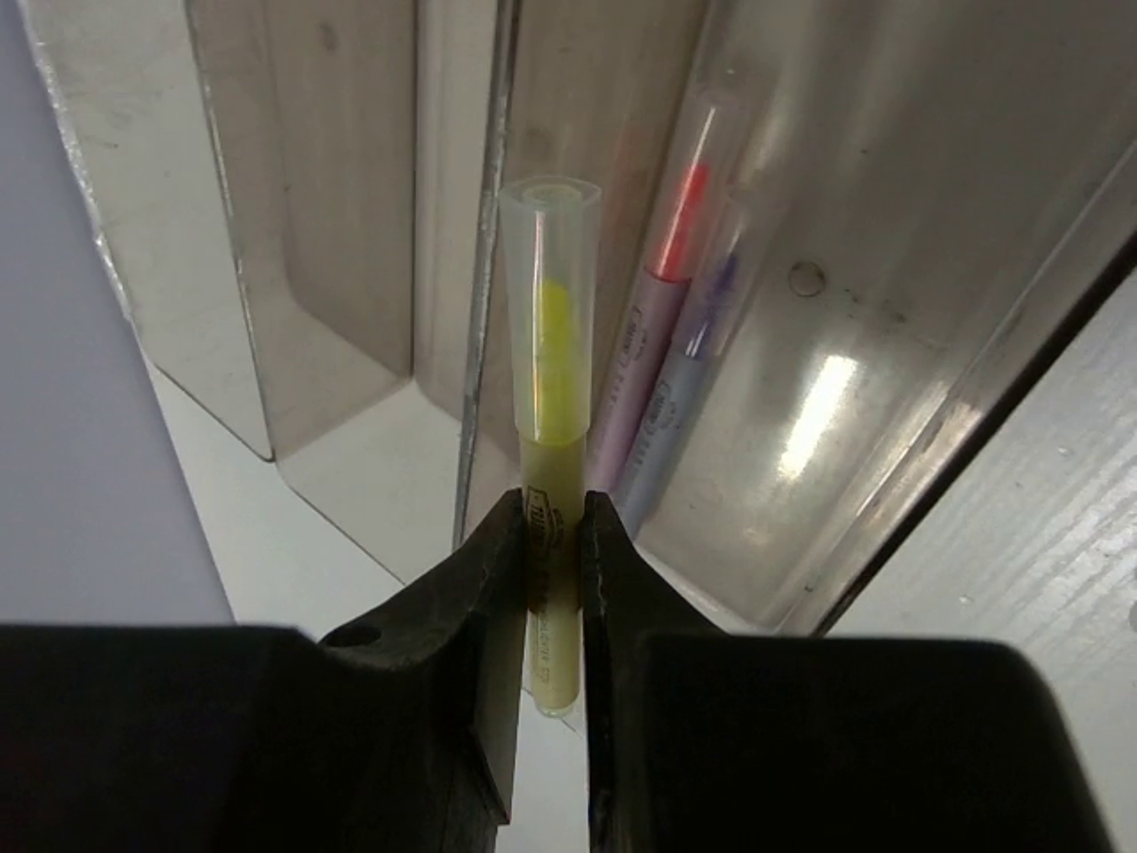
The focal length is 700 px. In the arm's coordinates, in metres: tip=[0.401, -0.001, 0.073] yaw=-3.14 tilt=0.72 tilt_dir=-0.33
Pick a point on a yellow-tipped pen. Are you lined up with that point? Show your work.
Yellow-tipped pen: pixel (548, 320)
Where the gripper would land if lowered straight down: (673, 414)
Gap right in the image ~ 0.009 m (as if seen from straight overhead; perspective puts the point's pixel left of the landing spot)
Gap up in the image ~ 0.053 m
Image right, in the arm's axes = (cos(yaw), sin(yaw)) = (cos(-3.14), sin(-3.14)) = (-1.000, -0.002)
Image up, in the arm's axes = (-sin(yaw), cos(yaw)) = (0.002, -1.000)
Move = gap right * image right + gap up * image up = 0.009 * (-1.000, -0.002) + 0.053 * (0.002, -1.000) = (-0.009, -0.053) m
New position = tip + move = (0.401, -0.001) + (-0.009, -0.053) = (0.392, -0.054) m
Distance to move = sqrt((-0.009)**2 + (-0.053)**2) = 0.054 m
Lined up (within 0.02 m)? 0.054 >= 0.02, so no
